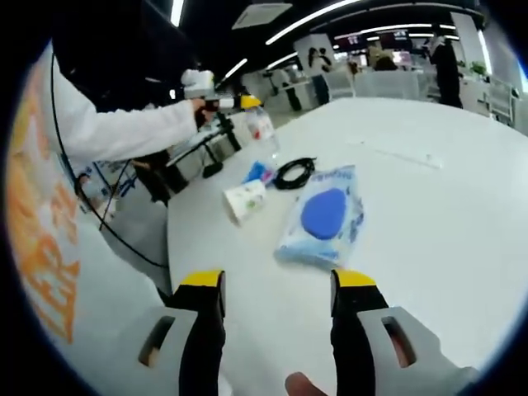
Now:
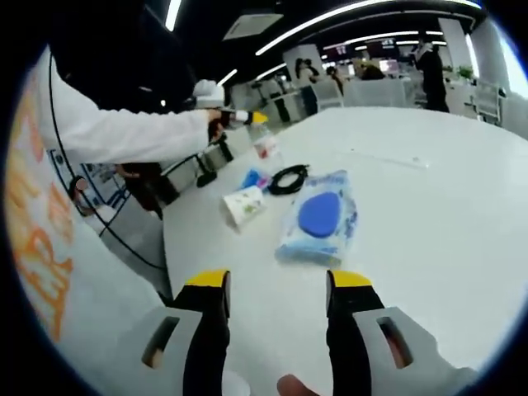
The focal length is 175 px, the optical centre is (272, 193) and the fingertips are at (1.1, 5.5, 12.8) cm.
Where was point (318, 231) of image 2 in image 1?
[321, 232]
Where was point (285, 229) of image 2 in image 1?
[286, 227]
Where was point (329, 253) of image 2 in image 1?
[330, 257]
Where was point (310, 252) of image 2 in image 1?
[311, 255]
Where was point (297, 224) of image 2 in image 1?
[300, 223]
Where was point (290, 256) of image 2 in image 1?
[291, 258]
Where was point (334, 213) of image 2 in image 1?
[339, 212]
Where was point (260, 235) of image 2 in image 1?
[261, 231]
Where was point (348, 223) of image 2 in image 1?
[353, 226]
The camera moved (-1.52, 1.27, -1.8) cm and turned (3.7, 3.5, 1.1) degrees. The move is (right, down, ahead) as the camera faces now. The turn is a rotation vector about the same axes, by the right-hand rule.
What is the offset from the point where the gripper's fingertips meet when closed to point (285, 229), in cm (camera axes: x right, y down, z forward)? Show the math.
Match in image 1: (286, 227)
Lens distortion: small
Corrected for the turn = (286, 227) rotated by (-3.7, -3.5, -1.1) degrees = (276, 239)
Parallax in y = 239 - 229 = 10 px
Pixels from centre = 239 - 193 = 46 px
Depth = (focal length * move down - pixels from centre * move ahead) / parallax = (175 * 1.27 - 46 * (-1.8)) / 10 = (222.25 - (-82.8)) / 10 = 305.05 / 10 = 30.5 cm
Right of the camera = (x - centre x) * depth / focal length = (285 - 272) * 30.5 / 175 = 2.3 cm
Down from the camera = (y - centre y) * depth / focal length = (229 - 193) * 30.5 / 175 = 6.3 cm
From the fingertips = (right, down, depth) - fingertips = (2.3, 6.3, 30.5) - (1.1, 5.5, 12.8) = (1.2, 0.8, 17.7) cm
Between the fingers? no
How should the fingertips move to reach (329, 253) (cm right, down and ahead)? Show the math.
Match in image 1: (330, 257)
Lens distortion: small
Corrected for the turn = (330, 257) rotated by (-3.7, -3.5, -1.1) degrees = (321, 268)
Parallax in y = 268 - 253 = 15 px
Pixels from centre = 268 - 193 = 75 px
Depth = (focal length * move down - pixels from centre * move ahead) / parallax = (175 * 1.27 - 75 * (-1.8)) / 15 = (222.25 - (-135)) / 15 = 357.25 / 15 = 23.8 cm
Right of the camera: about 8.4 cm
Down from the camera: about 8.9 cm
From the fingertips = (right, down, depth) - fingertips = (8.4, 8.9, 23.8) - (1.1, 5.5, 12.8) = (7.3, 3.4, 11.0) cm
Between the fingers? no
